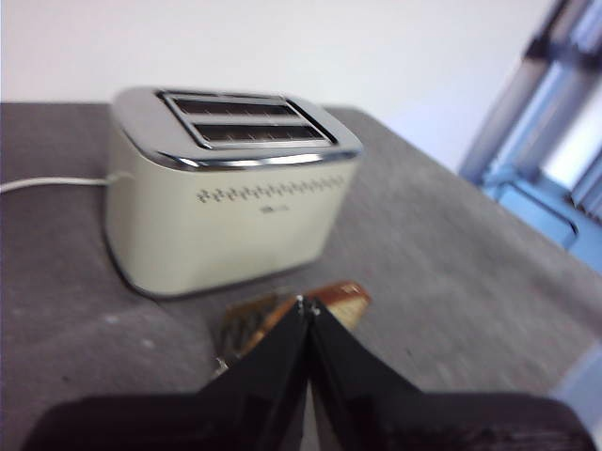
Input: In this picture, the toaster is left of the gripper or right?
Output: Left.
Input: gripper pushed 20 centimetres where it points... still short of the toaster?
Output: Yes.
